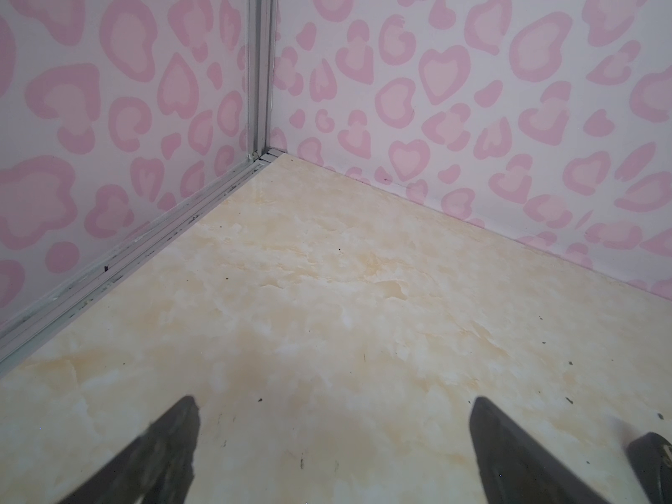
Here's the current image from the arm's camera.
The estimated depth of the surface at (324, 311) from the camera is 312 mm.
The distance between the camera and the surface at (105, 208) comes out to 337 mm.
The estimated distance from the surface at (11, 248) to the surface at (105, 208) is 93 mm.
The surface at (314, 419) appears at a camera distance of 234 mm.
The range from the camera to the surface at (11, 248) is 262 mm.
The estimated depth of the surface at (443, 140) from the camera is 483 mm.
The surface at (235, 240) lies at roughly 358 mm from the camera.
